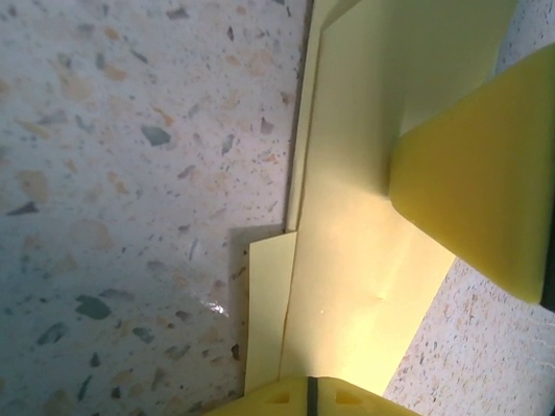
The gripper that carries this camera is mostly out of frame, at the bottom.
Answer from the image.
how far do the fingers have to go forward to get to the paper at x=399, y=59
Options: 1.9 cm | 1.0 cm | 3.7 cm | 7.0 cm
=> 3.7 cm
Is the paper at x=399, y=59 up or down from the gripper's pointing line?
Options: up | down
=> up
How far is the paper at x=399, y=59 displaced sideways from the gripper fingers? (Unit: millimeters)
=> Right by 19 mm
